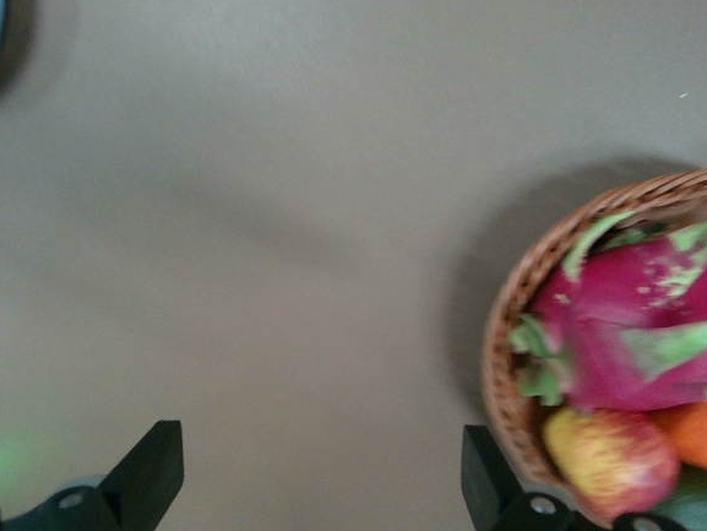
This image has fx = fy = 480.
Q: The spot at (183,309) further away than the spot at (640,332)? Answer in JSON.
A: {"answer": true}
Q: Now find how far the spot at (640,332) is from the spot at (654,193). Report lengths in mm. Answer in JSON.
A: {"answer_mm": 85}
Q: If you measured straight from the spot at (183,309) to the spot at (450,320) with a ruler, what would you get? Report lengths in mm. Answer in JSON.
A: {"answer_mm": 227}
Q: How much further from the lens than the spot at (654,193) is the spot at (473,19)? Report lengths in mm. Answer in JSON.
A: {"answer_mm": 56}
